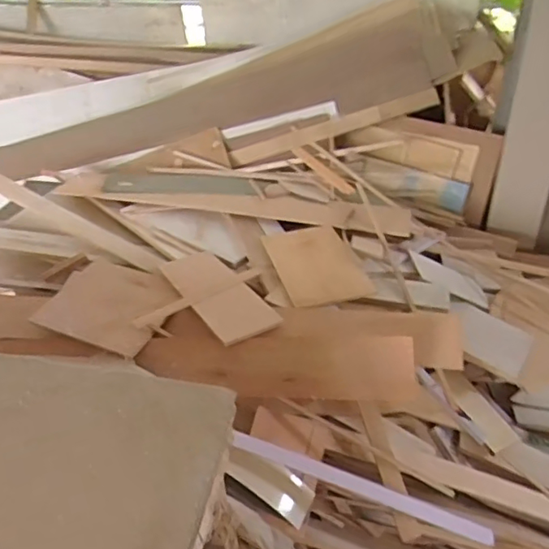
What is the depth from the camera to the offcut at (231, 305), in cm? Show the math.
Edges: (181, 259), (257, 335)
True size parallel to the image plane ≈ 25.7 cm
Size in pixels = √((257 - 181)² + (335 - 259)²) = 107 px
Focal length ≈ 560 px
Depth = focal length × true size / size in pixels = 560 × 25.7 / 107 = 134.5 cm
